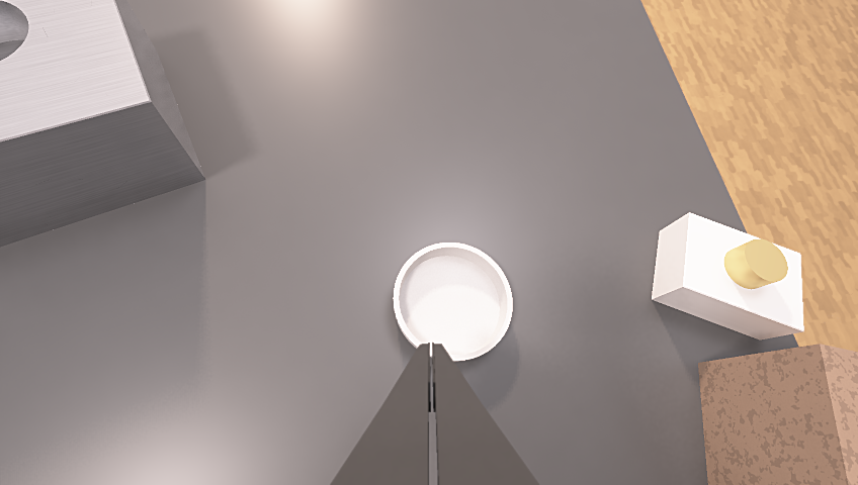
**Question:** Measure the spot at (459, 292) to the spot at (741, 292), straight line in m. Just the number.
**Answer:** 0.14

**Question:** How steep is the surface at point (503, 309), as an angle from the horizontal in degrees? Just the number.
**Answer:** 79

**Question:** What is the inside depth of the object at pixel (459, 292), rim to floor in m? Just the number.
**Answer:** 0.01

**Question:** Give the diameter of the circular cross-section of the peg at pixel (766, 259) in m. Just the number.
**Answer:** 0.02

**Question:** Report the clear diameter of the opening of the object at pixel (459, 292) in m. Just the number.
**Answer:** 0.05

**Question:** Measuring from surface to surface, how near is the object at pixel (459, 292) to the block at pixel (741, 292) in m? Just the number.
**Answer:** 0.08

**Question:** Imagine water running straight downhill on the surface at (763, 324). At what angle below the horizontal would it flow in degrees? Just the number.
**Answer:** 90

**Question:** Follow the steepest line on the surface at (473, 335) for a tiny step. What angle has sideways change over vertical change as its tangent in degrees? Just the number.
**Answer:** 90

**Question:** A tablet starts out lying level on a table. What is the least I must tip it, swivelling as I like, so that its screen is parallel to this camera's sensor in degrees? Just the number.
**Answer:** 24

